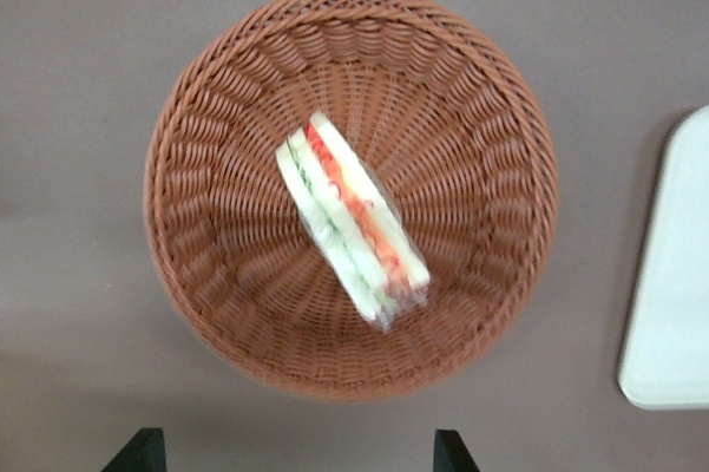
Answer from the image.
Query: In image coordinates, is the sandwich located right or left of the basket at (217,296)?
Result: right
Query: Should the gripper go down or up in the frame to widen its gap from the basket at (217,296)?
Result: down
